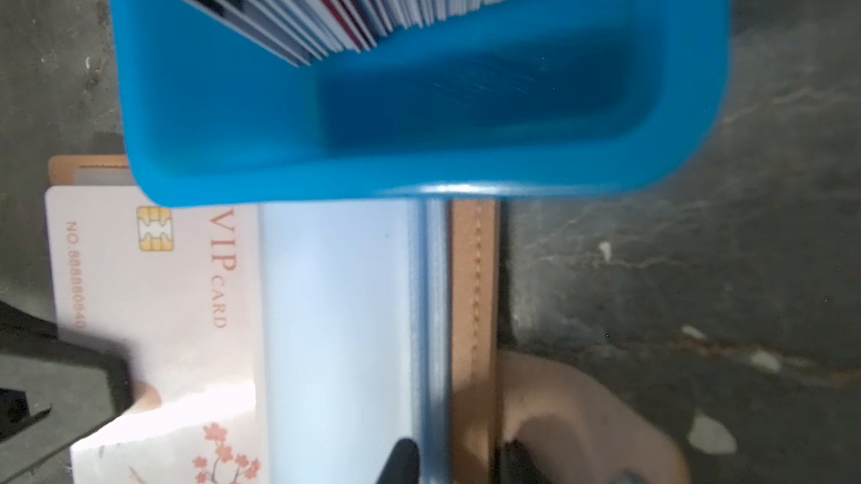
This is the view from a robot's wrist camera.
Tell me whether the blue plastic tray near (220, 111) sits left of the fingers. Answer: yes
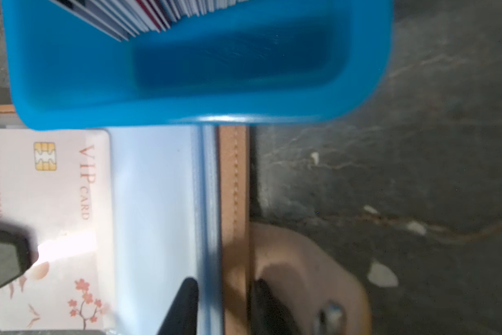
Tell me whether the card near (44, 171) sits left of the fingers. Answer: yes
